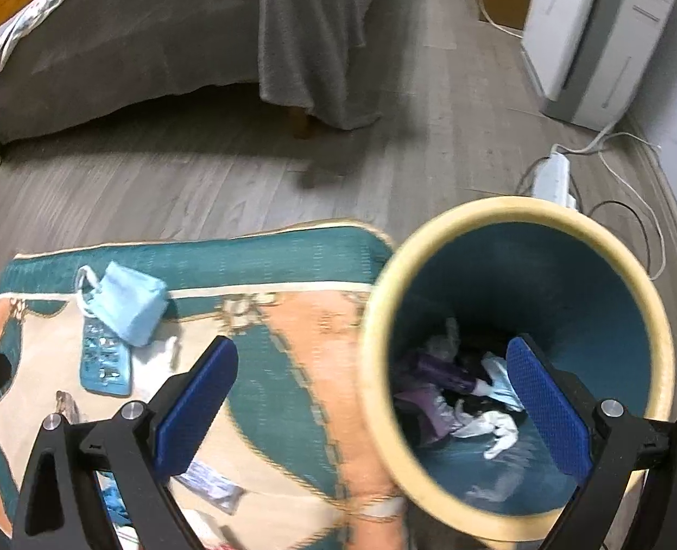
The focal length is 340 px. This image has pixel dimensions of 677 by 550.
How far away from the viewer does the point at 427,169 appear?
1.971 ft

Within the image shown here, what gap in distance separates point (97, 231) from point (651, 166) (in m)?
1.312

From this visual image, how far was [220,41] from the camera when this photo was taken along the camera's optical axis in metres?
0.461

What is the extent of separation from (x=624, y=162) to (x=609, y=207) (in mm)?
209

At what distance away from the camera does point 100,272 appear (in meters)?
0.269

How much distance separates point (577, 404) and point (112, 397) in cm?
31.4

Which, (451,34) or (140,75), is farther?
(451,34)

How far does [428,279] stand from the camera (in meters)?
0.260

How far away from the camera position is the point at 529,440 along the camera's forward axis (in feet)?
1.098

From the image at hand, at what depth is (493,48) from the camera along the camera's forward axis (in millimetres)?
834

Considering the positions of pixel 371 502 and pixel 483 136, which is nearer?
pixel 371 502

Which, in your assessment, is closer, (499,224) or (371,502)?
(371,502)

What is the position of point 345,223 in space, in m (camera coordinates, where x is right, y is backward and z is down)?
(0.006, -0.280, -0.043)

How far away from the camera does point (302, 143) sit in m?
0.655

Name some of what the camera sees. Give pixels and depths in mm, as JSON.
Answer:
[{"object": "blue blister pack", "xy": [105, 360], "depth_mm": 234}, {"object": "light blue face mask", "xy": [127, 301], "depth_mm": 225}]

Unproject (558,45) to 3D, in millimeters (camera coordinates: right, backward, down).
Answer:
(510, -518, -538)

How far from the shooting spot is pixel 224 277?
253 mm

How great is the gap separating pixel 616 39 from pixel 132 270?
0.941 m
